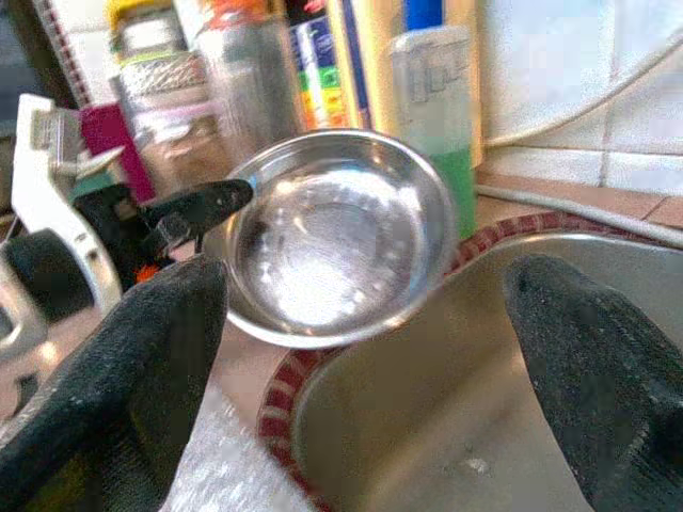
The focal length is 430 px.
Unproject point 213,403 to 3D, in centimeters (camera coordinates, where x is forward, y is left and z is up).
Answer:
(22.7, 6.7, -8.3)

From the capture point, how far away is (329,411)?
284 mm

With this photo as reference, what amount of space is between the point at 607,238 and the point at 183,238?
0.331 meters

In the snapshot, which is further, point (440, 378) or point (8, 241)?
point (440, 378)

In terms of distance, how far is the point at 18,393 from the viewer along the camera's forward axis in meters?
0.293

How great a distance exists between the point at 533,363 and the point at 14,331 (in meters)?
0.219

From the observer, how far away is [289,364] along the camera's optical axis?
10.74 inches

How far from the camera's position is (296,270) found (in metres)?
0.276

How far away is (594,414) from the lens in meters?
0.068

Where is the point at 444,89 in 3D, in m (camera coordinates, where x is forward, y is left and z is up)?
(0.318, -0.078, 0.119)

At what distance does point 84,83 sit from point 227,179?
2.284ft

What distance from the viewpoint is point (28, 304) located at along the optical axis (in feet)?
0.650

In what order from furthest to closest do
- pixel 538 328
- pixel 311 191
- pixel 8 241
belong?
pixel 311 191 → pixel 8 241 → pixel 538 328

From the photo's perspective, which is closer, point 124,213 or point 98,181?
point 124,213

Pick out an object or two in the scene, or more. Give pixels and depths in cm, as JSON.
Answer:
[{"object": "bowl", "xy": [336, 244], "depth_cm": 28.0}]

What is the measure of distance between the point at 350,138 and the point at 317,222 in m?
0.061

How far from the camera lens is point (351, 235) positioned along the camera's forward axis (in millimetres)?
281

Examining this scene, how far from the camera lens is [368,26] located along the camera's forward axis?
0.342 meters
